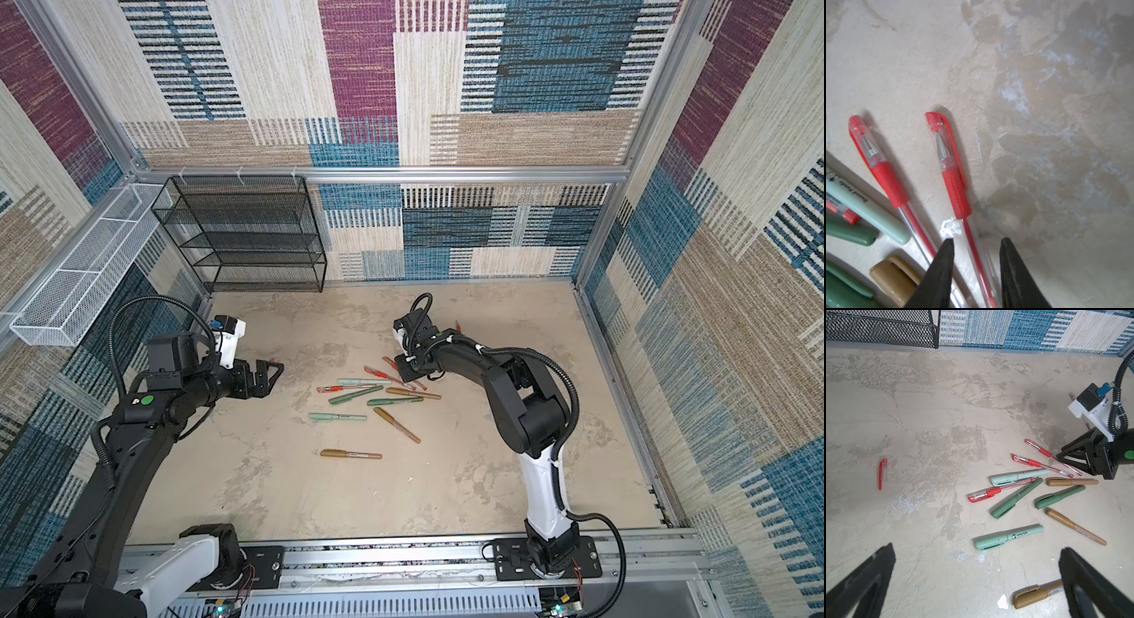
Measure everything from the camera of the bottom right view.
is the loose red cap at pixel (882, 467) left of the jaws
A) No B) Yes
B

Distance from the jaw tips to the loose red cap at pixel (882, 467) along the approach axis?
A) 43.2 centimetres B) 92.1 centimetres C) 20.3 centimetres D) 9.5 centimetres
C

